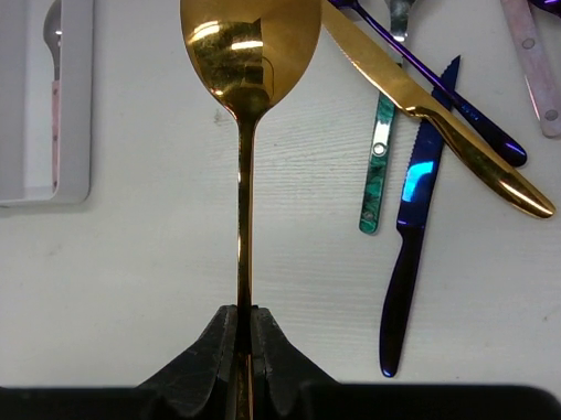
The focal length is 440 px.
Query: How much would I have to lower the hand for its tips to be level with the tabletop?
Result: about 179 millimeters
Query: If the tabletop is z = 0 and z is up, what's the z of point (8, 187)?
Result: about 20 millimeters
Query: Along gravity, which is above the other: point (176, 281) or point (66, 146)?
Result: point (66, 146)
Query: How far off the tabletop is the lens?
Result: about 311 millimeters
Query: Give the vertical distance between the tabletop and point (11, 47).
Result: about 20 millimeters
